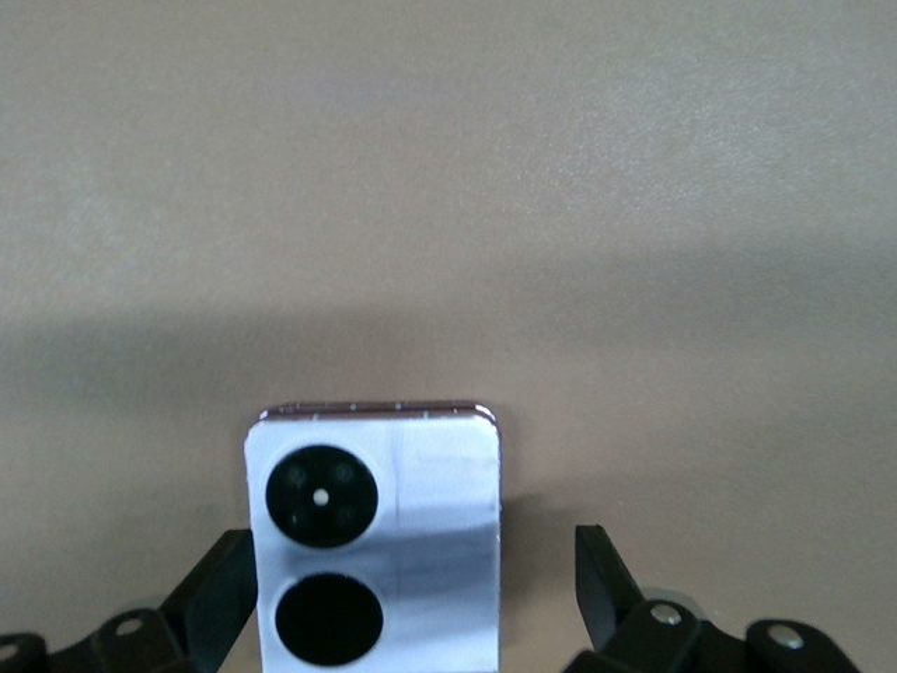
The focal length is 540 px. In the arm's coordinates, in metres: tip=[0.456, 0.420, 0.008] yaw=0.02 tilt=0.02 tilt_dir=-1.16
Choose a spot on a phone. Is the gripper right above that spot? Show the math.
Phone: pixel (374, 498)
Spot straight below the gripper: (416, 536)
Error right in the image ≈ -0.011 m
Error up in the image ≈ 0.016 m
Image right, in the arm's axes = (cos(yaw), sin(yaw)) = (cos(0.02), sin(0.02)) = (1.000, 0.020)
Image up, in the arm's axes = (-sin(yaw), cos(yaw)) = (-0.020, 1.000)
Move = error right · image right + error up · image up = -0.011 · (1.000, 0.020) + 0.016 · (-0.020, 1.000) = (-0.011, 0.016) m
Goal = tip + move = (0.456, 0.420) + (-0.011, 0.016) = (0.445, 0.436) m
Length of the move = √((-0.011)² + 0.016²) = 0.019 m
Lined up (within 0.02 m)? 0.019 < 0.02, so yes
